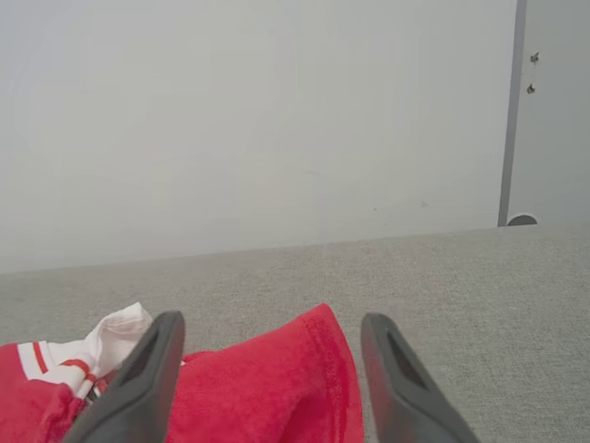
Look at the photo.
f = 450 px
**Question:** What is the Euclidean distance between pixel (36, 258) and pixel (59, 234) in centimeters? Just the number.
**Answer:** 6.5

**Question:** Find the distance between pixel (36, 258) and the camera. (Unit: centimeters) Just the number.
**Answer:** 69.3

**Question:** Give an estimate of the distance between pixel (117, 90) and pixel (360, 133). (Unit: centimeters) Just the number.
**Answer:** 32.7

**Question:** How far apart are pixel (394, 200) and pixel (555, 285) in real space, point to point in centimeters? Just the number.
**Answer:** 30.8

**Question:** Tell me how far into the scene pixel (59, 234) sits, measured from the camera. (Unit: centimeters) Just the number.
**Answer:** 67.5

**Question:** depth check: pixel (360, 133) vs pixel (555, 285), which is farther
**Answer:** pixel (360, 133)

